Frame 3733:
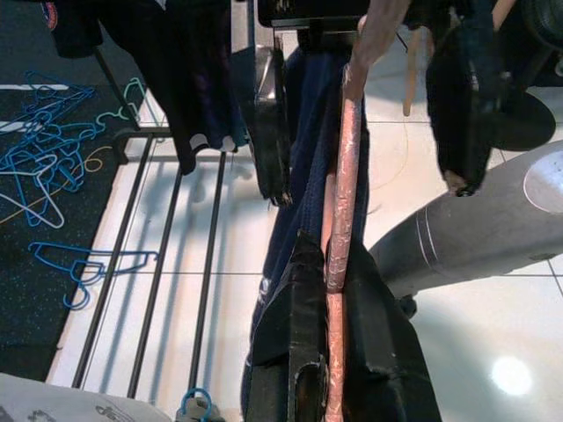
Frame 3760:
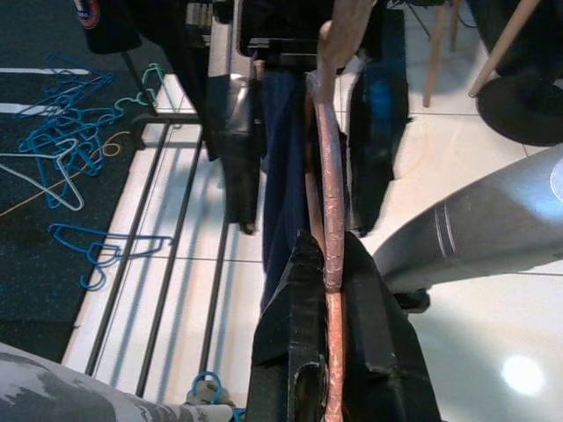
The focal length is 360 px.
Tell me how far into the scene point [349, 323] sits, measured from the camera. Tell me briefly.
Somewhere near 2.6 in.
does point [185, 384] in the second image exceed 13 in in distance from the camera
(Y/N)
Y
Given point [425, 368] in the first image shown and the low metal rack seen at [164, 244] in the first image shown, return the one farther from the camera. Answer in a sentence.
I think the low metal rack seen at [164, 244] in the first image shown.
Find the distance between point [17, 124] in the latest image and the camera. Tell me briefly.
43.7 in, roughly.
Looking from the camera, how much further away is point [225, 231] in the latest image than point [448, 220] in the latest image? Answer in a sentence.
Point [225, 231] in the latest image is farther by 22.8 in.
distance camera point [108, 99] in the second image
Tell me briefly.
Around 46.7 in.
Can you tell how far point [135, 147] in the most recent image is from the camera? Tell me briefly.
Roughly 42.9 in.
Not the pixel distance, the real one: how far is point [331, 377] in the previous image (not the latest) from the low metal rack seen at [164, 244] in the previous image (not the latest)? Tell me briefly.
Roughly 36.4 in in a straight line.
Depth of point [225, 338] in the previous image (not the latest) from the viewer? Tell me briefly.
31.9 in from the camera.
